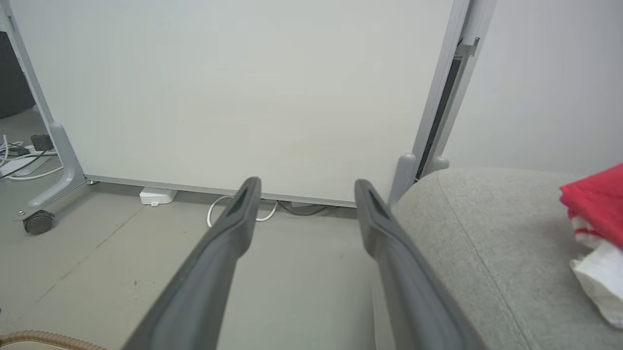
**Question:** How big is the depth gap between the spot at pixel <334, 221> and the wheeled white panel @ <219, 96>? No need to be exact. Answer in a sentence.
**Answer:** Relative to the camera, the spot at pixel <334, 221> is deeper than the wheeled white panel @ <219, 96> by 0.16 m.

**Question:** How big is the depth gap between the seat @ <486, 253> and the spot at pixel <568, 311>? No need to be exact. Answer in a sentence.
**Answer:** Relative to the camera, the seat @ <486, 253> is deeper than the spot at pixel <568, 311> by 0.06 m.

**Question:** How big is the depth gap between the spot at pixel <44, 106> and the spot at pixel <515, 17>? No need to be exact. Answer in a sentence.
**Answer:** Relative to the camera, the spot at pixel <44, 106> is deeper than the spot at pixel <515, 17> by 0.19 m.

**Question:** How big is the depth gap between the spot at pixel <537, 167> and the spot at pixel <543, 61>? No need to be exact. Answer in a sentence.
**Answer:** Relative to the camera, the spot at pixel <537, 167> is deeper than the spot at pixel <543, 61> by 0.12 m.

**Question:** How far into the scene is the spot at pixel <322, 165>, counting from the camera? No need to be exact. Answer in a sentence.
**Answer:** Seen from the camera, the spot at pixel <322, 165> lies at a depth of 0.63 m.

